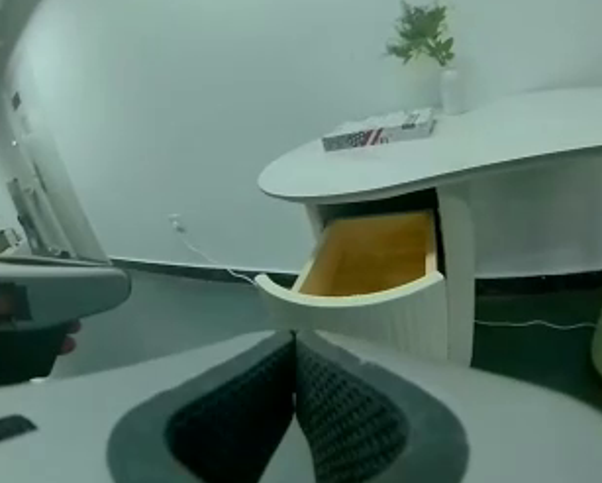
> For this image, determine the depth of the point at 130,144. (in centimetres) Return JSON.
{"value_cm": 152.8}
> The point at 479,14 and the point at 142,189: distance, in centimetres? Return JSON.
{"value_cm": 188.7}
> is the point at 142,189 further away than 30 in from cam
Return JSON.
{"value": true}
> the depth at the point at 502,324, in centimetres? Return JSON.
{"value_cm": 95.8}
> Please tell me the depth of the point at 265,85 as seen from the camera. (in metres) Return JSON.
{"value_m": 1.012}
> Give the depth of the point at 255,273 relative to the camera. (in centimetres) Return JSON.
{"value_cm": 159.0}
